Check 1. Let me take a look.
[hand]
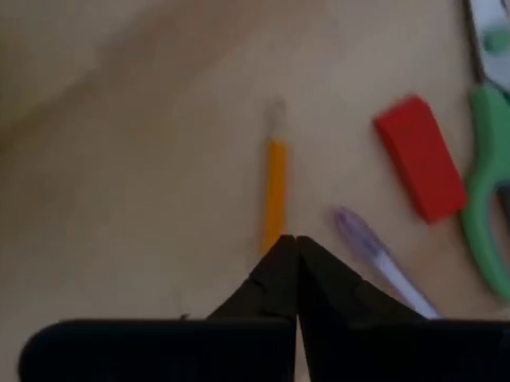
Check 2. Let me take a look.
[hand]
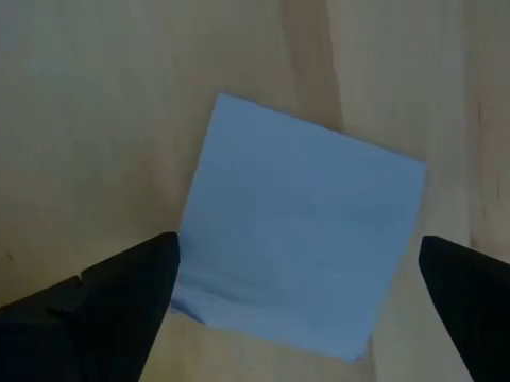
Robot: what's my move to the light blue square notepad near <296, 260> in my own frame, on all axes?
0.2 cm to the left, 0.9 cm down, 1.2 cm forward

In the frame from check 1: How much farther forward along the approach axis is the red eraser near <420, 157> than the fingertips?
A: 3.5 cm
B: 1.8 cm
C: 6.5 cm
A

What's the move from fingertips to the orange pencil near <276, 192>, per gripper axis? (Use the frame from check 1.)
0.6 cm to the left, 1.4 cm up, 2.0 cm forward

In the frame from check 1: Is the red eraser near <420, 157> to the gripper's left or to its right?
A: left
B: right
B

